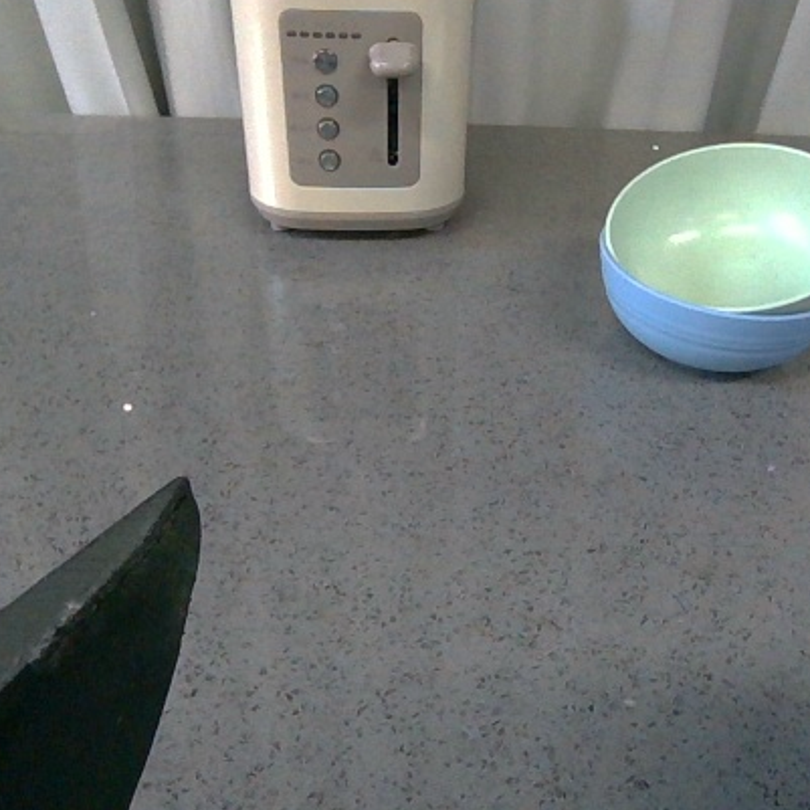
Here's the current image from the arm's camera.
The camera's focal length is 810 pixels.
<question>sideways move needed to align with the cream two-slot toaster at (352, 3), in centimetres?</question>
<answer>Left by 6.5 centimetres.</answer>
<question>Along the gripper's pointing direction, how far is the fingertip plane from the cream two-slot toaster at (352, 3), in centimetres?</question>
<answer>42.1 centimetres.</answer>
